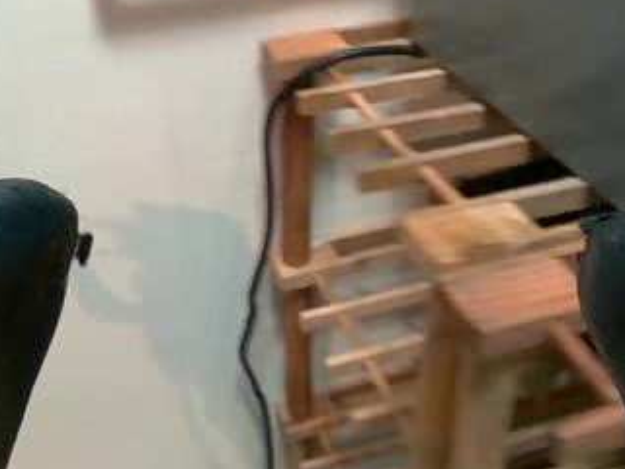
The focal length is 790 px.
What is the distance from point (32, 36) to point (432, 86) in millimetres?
244

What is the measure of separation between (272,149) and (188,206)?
0.242 feet

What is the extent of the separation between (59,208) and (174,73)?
414 mm

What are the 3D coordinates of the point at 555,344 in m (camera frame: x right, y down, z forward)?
(0.095, 0.042, 0.317)

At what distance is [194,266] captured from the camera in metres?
0.602

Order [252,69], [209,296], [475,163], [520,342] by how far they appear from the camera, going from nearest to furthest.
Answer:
[520,342], [475,163], [252,69], [209,296]

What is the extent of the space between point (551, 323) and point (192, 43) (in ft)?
0.946

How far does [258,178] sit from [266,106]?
6.0 cm

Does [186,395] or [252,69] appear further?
[186,395]

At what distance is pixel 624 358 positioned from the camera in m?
0.097

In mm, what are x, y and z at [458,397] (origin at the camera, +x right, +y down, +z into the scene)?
(63, 70, 352)

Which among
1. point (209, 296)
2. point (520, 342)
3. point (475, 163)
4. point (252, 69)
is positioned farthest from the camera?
point (209, 296)

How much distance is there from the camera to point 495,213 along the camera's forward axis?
0.361m

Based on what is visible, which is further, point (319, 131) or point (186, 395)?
point (186, 395)

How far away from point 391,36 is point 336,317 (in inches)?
8.44

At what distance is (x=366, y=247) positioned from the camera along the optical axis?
2.004 feet

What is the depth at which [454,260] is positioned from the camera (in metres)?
0.337

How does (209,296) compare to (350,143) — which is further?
(209,296)

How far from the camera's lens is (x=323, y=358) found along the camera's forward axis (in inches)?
27.04

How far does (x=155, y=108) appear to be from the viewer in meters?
0.505

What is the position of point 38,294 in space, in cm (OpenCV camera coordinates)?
(-3.2, 0.7, 9.1)

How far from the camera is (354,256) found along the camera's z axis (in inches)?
23.95

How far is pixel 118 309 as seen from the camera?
23.64 inches
